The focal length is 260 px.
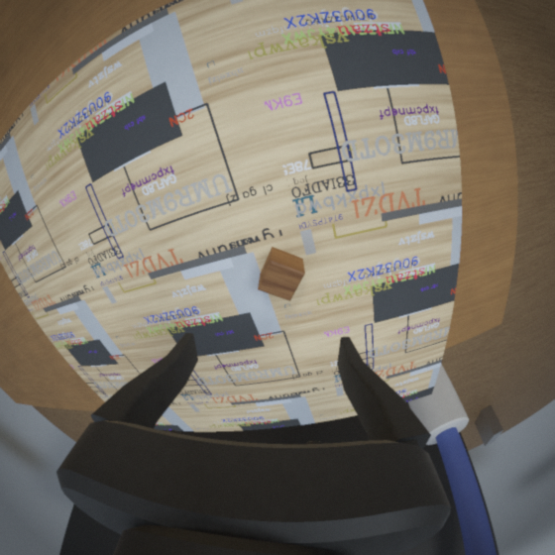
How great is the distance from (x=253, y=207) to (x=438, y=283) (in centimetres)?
16.2

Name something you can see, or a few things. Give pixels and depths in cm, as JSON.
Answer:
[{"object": "block", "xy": [281, 274], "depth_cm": 16.0}]

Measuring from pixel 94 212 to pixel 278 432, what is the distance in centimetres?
62.3

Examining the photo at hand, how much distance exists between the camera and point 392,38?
0.10 meters

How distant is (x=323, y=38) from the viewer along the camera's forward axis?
104 mm

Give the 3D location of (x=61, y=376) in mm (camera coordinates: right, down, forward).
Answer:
(-341, 156, 287)

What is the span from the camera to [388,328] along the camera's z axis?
21.3cm

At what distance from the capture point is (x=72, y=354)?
0.25 m

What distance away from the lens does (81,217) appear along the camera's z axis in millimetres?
162

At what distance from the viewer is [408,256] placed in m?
0.18

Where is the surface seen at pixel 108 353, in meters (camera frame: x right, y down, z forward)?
(-0.192, 0.086, 0.242)

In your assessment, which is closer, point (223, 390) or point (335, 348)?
point (335, 348)

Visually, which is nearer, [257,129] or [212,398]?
[257,129]

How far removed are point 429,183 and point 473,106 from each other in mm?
73

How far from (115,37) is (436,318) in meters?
0.35

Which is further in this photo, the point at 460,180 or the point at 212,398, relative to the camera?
the point at 212,398

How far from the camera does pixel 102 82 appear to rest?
4.40 inches

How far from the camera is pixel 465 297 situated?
19.8 centimetres
